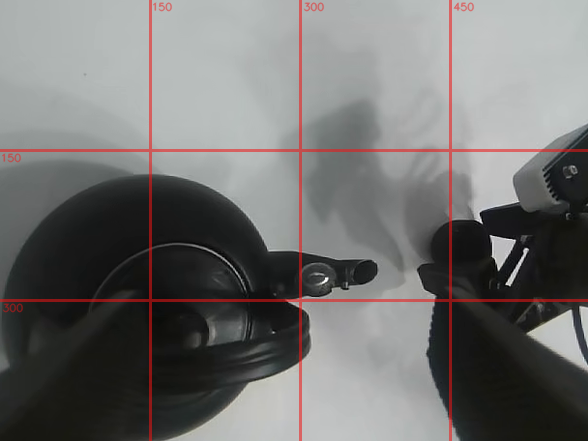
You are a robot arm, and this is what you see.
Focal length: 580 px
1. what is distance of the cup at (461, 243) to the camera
Approximately 39.9 cm.
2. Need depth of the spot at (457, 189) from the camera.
Approximately 42.6 cm.
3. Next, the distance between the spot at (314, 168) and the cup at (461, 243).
Approximately 11.7 cm.
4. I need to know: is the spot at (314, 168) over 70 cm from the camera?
No.
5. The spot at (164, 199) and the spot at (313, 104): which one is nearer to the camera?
The spot at (164, 199).
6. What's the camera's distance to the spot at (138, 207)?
Approximately 22.5 cm.
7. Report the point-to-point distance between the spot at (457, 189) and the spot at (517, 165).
Approximately 6.5 cm.
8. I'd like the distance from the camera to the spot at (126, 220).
Approximately 22.0 cm.
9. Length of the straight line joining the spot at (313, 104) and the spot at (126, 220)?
Approximately 17.9 cm.
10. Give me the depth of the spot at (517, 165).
Approximately 45.7 cm.
